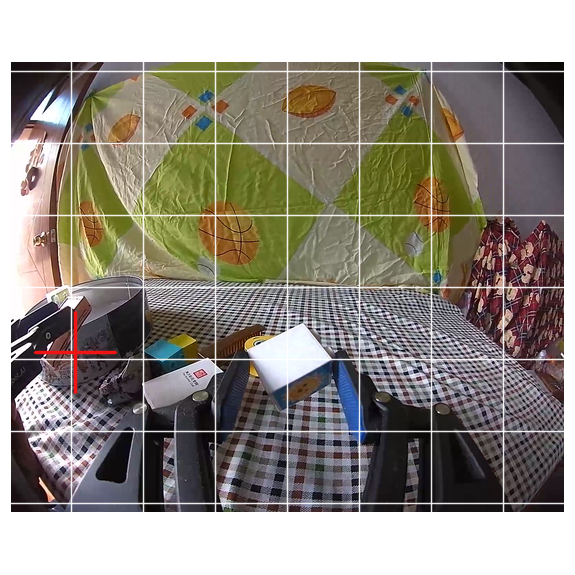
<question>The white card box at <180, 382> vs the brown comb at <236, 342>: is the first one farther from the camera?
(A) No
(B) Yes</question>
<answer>(A)</answer>
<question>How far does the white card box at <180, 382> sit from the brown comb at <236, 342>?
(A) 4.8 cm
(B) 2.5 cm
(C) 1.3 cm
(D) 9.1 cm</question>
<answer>(D)</answer>
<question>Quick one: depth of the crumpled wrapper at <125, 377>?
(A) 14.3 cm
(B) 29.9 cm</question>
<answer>(A)</answer>
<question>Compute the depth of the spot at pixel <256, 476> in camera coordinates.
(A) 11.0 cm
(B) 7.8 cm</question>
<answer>(A)</answer>
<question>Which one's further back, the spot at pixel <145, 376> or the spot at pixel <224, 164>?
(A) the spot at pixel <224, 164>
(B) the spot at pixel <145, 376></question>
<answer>(A)</answer>
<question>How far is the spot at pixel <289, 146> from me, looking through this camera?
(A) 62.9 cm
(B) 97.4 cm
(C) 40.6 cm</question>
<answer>(C)</answer>
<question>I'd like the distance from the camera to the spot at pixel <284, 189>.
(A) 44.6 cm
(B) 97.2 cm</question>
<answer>(A)</answer>
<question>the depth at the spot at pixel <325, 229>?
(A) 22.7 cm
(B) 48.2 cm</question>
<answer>(B)</answer>
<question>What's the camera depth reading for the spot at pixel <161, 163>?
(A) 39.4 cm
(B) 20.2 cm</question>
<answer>(A)</answer>
